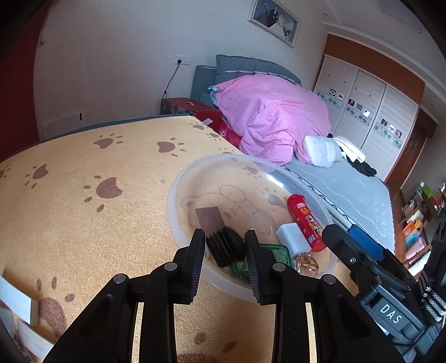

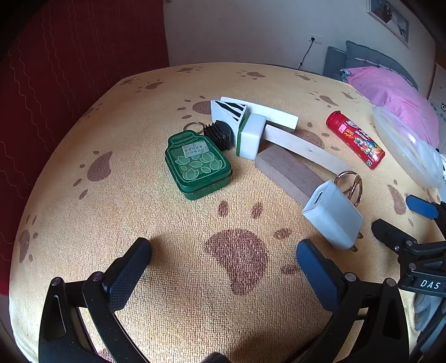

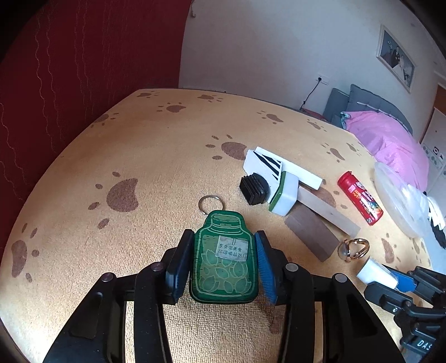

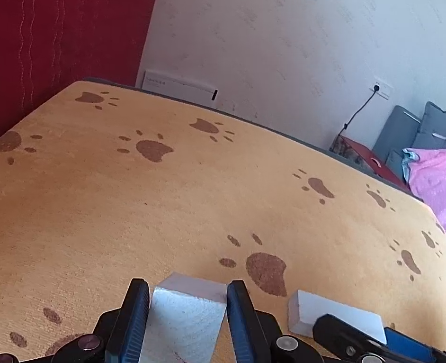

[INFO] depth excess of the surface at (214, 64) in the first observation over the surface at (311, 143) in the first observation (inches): 13.1
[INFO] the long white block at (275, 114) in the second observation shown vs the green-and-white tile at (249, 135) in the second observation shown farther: long white block
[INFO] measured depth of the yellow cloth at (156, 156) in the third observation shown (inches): 7.8
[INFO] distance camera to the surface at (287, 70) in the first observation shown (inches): 73.8
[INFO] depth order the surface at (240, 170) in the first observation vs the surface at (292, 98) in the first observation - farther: surface at (292, 98) in the first observation
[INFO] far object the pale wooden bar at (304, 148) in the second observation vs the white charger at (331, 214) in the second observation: pale wooden bar
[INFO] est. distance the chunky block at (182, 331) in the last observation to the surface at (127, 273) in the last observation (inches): 3.2
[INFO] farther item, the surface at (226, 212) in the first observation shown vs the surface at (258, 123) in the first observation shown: surface at (258, 123) in the first observation shown
